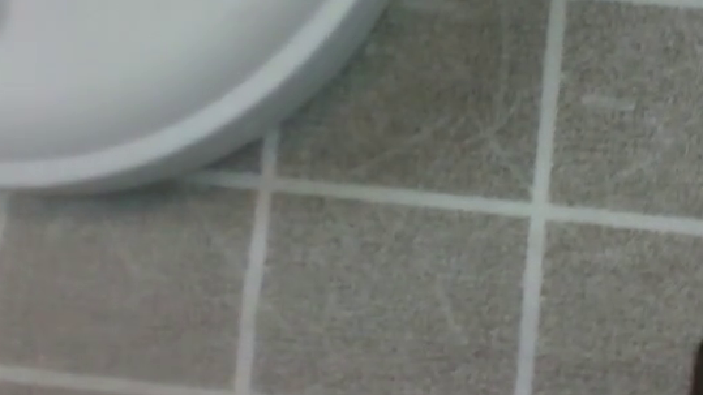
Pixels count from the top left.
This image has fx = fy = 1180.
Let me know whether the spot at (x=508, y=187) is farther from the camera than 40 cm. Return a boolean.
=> False
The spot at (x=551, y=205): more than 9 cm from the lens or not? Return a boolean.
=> True
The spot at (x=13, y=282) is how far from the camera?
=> 21.2 cm
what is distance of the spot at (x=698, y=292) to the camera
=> 20.1 cm
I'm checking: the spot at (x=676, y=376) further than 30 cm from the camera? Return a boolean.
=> False
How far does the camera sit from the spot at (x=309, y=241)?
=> 20.8 cm
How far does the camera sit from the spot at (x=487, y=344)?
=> 20.4 cm
